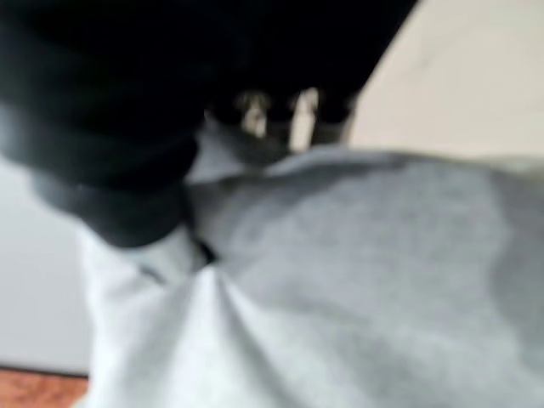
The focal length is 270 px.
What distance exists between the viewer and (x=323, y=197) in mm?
84

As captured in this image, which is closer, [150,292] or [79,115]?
[79,115]

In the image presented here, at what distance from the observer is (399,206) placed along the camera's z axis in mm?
81

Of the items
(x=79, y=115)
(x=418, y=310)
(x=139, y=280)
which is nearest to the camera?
(x=79, y=115)

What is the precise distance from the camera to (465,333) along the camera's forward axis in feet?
0.243

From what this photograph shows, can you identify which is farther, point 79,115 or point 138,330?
point 138,330

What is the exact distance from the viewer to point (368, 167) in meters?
0.084

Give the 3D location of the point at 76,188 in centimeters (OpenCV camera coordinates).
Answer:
(-4.2, -0.7, 6.2)

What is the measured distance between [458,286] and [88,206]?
9.9cm

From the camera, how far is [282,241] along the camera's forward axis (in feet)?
0.275

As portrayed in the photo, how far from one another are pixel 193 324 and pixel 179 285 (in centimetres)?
1.4

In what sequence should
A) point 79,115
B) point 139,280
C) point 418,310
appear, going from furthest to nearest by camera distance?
point 139,280, point 418,310, point 79,115

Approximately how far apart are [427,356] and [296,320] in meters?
0.038

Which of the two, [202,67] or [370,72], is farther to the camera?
[370,72]

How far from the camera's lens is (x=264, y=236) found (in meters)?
0.086

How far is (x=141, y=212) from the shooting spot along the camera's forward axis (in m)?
0.069

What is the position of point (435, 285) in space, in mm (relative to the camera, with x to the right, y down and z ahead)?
(49, 19, 75)

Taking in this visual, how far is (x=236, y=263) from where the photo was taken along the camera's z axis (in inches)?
3.61

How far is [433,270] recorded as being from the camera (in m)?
0.076

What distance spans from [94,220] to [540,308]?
118mm

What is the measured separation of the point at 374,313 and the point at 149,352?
75 millimetres

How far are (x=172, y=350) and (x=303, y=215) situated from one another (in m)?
0.065

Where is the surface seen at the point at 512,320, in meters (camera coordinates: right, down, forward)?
(0.067, 0.027, 0.070)
